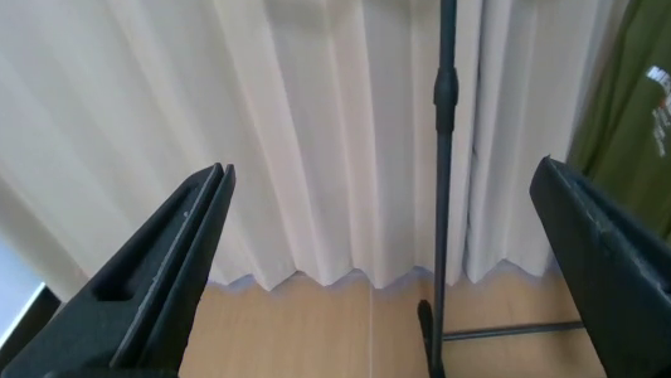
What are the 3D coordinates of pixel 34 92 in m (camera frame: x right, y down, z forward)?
(-0.651, -0.209, 0.901)

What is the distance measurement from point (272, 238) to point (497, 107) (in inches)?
27.85

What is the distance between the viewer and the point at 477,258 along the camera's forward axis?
1.13 meters

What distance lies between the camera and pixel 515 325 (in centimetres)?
109.1

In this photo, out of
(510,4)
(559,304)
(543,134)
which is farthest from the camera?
(559,304)

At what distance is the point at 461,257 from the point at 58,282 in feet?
4.26

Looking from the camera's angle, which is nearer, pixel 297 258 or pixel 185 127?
pixel 185 127

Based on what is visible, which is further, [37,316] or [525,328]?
[37,316]

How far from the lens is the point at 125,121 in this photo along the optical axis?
3.062ft

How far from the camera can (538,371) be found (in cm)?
100.2

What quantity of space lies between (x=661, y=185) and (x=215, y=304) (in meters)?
1.20

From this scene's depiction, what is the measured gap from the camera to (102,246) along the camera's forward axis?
50.38 inches

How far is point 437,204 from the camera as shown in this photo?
0.67 m

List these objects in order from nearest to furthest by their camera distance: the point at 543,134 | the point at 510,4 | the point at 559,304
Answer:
1. the point at 510,4
2. the point at 543,134
3. the point at 559,304

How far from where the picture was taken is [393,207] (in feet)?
3.45

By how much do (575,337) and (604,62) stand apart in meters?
0.71

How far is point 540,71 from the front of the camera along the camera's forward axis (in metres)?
0.81

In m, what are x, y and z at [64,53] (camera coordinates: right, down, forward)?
(-0.545, -0.273, 0.837)

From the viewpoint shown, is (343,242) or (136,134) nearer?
(136,134)

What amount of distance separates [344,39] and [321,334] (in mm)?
812

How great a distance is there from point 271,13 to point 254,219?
0.56 meters

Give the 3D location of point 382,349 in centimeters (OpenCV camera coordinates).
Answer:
(13.2, 44.5, 111.3)

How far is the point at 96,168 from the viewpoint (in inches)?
41.02
